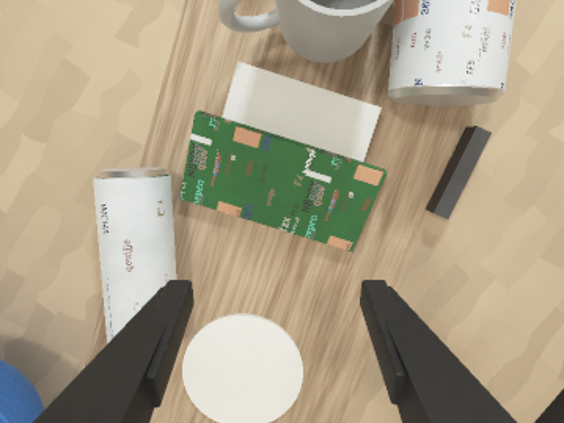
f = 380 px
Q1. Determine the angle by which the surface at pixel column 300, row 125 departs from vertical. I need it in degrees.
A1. 90

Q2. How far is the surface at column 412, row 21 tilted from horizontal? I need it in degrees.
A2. 59

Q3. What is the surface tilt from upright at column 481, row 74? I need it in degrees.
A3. 77

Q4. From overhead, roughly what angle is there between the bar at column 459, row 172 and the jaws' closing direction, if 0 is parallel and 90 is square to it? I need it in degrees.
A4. 67

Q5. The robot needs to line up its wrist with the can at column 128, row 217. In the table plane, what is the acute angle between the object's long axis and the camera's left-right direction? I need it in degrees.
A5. 89

